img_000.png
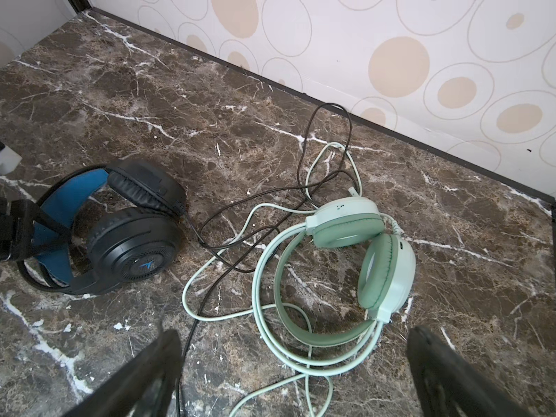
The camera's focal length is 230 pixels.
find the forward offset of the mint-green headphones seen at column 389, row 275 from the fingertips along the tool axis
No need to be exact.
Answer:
6 inches
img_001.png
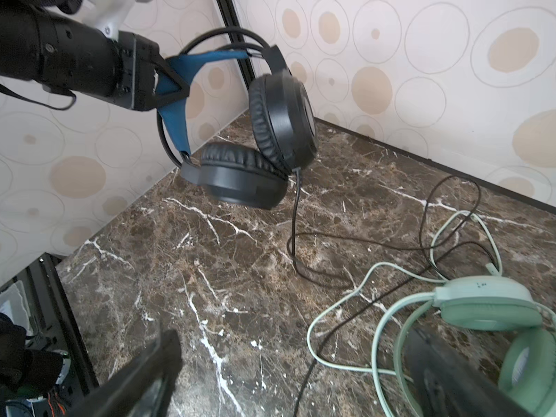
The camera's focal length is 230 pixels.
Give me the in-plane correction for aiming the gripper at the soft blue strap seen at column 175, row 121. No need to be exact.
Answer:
left by 6 inches and up by 2 inches
